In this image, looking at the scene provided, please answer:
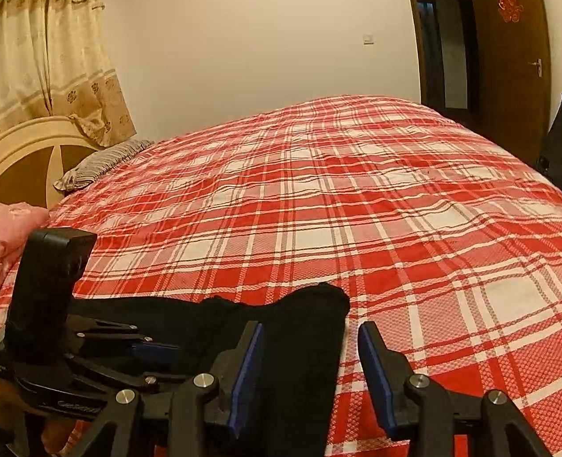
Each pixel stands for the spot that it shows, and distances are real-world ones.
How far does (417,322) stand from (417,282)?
46 millimetres

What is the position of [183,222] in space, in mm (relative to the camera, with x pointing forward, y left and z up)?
(478, 179, 13)

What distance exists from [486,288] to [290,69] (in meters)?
2.344

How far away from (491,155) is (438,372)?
57.6 centimetres

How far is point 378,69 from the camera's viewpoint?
1963 mm

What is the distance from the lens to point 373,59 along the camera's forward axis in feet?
6.300

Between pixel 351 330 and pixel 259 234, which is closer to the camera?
pixel 351 330

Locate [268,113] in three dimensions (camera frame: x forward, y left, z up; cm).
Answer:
(141.4, 8.0, 63.7)

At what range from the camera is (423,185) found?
392 millimetres

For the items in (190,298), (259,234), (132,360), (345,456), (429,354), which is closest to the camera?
(345,456)

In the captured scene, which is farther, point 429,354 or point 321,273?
point 321,273

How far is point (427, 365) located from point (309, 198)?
33.5 centimetres

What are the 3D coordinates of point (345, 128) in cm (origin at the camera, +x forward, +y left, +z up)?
(78.3, -19.1, 31.1)

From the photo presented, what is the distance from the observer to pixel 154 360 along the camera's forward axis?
19.0 cm

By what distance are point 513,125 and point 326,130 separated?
2.175 metres

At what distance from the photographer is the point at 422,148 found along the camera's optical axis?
540 millimetres

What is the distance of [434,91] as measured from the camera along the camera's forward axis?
115.17 inches

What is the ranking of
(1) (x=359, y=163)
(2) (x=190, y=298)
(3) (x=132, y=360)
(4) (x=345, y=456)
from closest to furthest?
(4) (x=345, y=456) < (3) (x=132, y=360) < (2) (x=190, y=298) < (1) (x=359, y=163)

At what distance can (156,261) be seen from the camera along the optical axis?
15.38 inches

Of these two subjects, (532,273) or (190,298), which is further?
(190,298)

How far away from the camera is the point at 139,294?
1.079ft

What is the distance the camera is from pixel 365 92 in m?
2.084

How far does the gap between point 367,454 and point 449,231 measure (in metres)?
0.248
